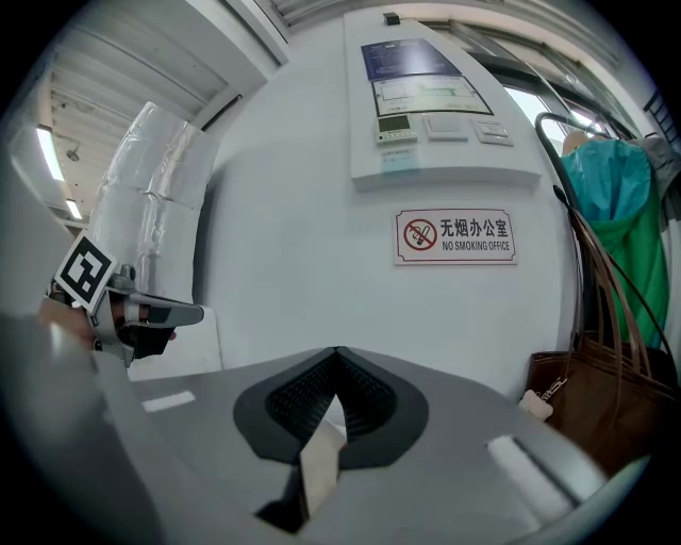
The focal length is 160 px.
> Depth of pixel 335,245 from the viewer? I need it in m. Digits only.
0.352
> the depth at pixel 433,250? I need it in m. Digits only.
0.281
> Can you see whether pixel 345,235 or pixel 225,144 is farther from the camera?
pixel 225,144
> What depth would a depth sensor at the camera report for pixel 336,417? I need it in m. Digits only.
0.301
> how far away is pixel 335,245 from pixel 475,184
I need it in m. Digits only.
0.336
> What distance is pixel 475,184 from the camera at? I need it in m. Digits only.
0.256
> What depth does the camera see pixel 199,194 at? I need it in m. Digits only.
0.451
